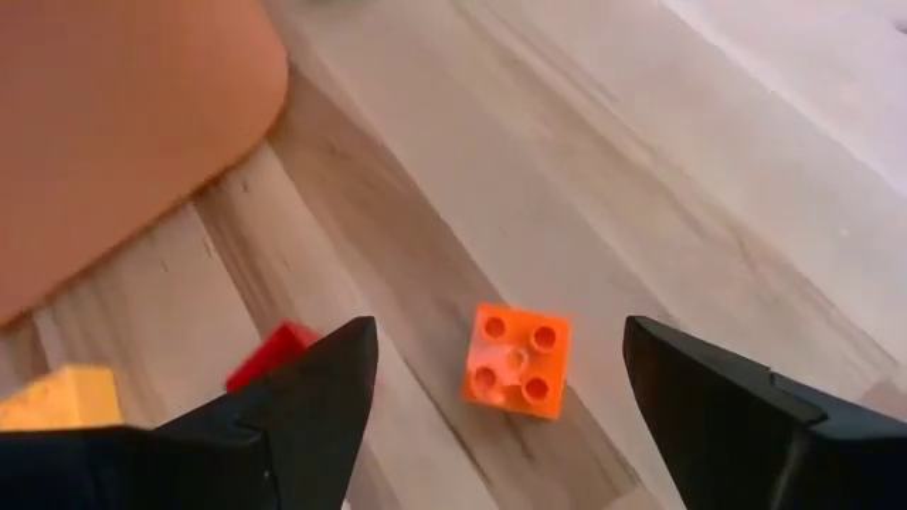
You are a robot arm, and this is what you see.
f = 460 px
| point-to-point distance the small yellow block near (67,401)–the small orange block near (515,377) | 16.7 cm |
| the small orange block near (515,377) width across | 3.0 cm |
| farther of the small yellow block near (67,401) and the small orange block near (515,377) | the small yellow block |
